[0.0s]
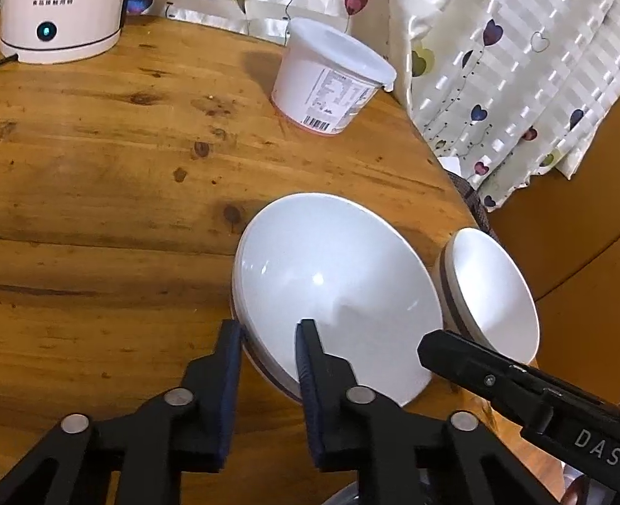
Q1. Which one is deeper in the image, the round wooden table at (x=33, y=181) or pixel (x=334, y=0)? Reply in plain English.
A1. Pixel (x=334, y=0) is more distant.

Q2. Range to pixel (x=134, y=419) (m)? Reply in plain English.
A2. Close to 0.06 meters.

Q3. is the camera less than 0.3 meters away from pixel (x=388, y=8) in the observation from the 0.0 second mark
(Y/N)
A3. N

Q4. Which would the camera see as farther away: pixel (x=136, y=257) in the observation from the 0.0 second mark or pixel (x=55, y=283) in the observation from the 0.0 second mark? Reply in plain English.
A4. Pixel (x=136, y=257) in the observation from the 0.0 second mark is deeper.

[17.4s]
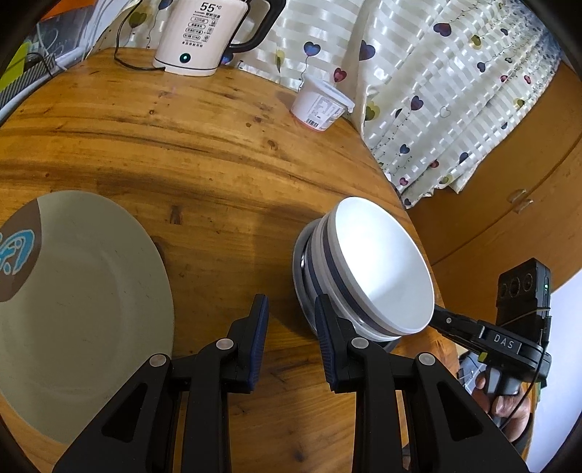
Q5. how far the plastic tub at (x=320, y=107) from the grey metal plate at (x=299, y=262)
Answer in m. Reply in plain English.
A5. roughly 0.35 meters

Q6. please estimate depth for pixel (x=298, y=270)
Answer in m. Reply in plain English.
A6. 0.15 meters, roughly.

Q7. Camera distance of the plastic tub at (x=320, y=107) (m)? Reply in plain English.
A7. Estimated at 0.36 meters.

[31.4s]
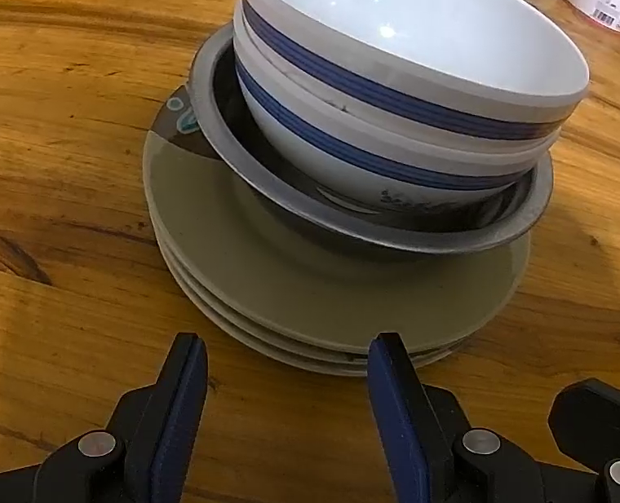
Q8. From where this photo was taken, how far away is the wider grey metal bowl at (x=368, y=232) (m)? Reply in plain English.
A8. It's roughly 0.12 meters from the lens.

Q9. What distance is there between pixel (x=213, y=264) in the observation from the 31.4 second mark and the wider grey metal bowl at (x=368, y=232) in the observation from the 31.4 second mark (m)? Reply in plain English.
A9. 0.05 meters

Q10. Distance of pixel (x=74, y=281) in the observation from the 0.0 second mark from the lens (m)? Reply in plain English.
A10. It's about 0.15 meters away.

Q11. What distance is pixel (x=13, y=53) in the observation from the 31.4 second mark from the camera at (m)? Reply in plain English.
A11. Around 0.24 meters.

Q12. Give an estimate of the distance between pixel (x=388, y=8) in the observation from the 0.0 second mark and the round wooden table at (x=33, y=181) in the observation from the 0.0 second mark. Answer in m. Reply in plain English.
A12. My estimate is 0.51 meters.

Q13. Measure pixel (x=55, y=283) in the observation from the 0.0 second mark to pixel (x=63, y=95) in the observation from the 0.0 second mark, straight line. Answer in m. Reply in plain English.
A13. The distance is about 0.18 meters.

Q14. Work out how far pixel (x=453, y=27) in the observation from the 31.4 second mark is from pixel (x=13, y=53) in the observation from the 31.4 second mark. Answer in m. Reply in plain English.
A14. Estimated: 0.24 meters.

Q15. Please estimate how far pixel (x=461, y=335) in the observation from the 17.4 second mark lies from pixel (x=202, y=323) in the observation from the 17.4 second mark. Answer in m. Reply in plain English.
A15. roughly 0.20 meters

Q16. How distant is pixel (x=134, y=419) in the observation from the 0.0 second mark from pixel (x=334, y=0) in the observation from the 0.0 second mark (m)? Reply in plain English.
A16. That's roughly 0.59 meters.

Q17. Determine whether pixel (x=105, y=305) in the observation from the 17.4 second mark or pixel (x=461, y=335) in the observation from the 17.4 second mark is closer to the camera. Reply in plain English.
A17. Looks like pixel (x=105, y=305) in the observation from the 17.4 second mark.

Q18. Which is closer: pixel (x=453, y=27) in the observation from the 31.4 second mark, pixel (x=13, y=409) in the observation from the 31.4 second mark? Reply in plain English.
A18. Pixel (x=13, y=409) in the observation from the 31.4 second mark is the nearer one.

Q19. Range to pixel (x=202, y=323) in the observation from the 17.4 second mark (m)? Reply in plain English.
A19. It's about 0.14 meters away.

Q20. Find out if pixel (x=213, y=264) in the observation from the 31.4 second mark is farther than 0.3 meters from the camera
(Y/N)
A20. N

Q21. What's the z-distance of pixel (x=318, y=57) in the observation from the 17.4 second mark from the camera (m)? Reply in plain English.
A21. 0.46 meters, roughly.

